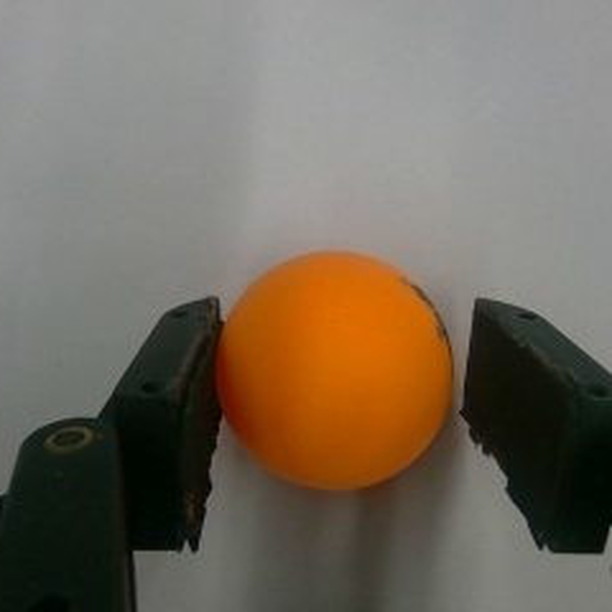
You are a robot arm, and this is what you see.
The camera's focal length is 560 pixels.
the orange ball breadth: 0.03 m
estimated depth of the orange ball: 0.07 m
